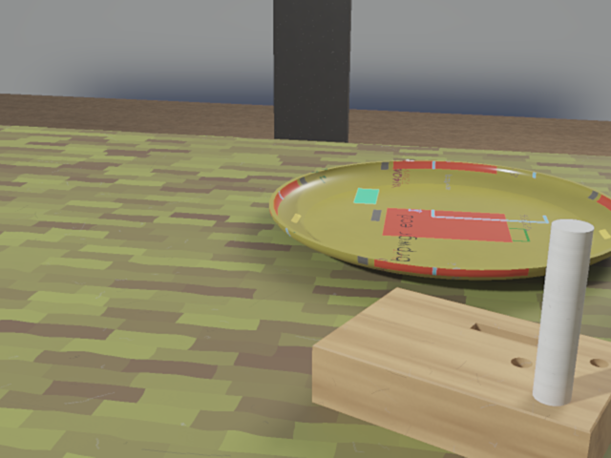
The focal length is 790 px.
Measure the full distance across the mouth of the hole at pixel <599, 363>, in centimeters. 0.6 cm.
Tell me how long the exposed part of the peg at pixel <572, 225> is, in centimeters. 4.9 cm.
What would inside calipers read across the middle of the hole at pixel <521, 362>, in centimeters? 0.6 cm.
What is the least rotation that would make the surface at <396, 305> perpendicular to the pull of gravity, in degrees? 0°.
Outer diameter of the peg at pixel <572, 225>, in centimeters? 1.0 cm.
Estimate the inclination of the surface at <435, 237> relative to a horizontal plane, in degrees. 0°.
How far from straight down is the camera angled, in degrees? 71°.
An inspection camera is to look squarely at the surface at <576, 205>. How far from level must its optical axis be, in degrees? 69°.
